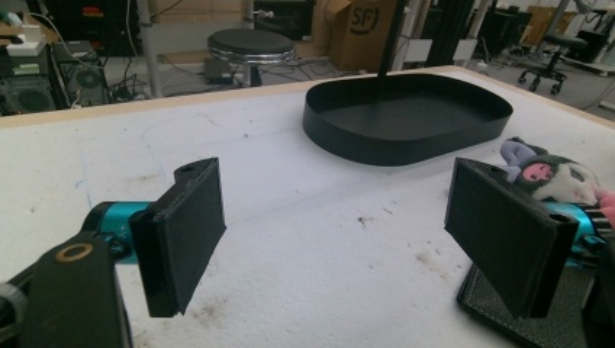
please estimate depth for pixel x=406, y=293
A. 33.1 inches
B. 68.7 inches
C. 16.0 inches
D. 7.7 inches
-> D
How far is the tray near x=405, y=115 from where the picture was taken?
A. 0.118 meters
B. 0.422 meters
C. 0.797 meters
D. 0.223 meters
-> B
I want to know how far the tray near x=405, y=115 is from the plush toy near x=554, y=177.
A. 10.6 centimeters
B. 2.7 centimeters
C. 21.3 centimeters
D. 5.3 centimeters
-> C
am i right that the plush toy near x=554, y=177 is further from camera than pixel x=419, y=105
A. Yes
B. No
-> B
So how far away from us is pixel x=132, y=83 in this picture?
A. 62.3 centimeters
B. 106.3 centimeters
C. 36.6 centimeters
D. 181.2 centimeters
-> D
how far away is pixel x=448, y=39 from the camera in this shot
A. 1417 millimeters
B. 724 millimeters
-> A
